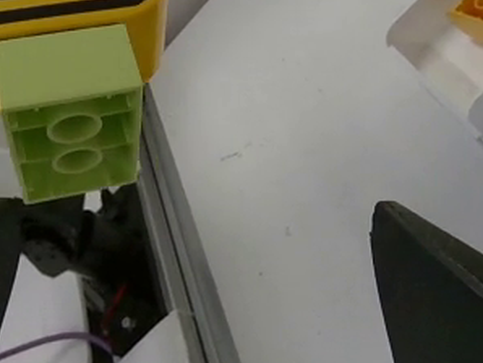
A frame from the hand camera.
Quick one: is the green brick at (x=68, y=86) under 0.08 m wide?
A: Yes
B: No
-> A
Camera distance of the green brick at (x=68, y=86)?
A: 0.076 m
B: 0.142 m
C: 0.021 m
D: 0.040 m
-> B
